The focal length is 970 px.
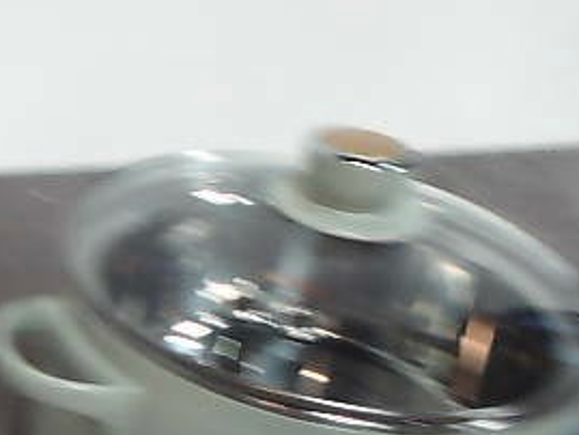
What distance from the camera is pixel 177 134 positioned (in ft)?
2.793

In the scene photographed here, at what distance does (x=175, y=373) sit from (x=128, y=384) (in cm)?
2.1

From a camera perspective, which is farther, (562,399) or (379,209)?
(379,209)

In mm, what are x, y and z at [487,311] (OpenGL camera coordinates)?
(94, -45, -478)

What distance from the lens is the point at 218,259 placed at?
46.9 centimetres

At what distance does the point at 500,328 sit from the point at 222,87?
44.3cm

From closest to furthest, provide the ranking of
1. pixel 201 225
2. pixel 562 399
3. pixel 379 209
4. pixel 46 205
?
1. pixel 562 399
2. pixel 379 209
3. pixel 201 225
4. pixel 46 205

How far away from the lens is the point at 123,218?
1.469 ft

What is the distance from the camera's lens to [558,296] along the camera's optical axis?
0.465 metres

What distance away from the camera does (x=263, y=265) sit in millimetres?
472

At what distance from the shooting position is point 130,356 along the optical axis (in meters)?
0.350

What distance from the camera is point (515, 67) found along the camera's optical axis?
0.989 meters

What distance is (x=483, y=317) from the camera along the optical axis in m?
0.477

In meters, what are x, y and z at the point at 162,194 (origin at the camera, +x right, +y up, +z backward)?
(-0.062, 0.011, -0.474)

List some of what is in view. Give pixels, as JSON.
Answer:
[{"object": "lid", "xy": [339, 283]}]

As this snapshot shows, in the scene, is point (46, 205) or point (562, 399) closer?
point (562, 399)

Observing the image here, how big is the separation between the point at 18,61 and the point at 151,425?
478mm

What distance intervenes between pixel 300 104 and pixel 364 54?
7.1cm
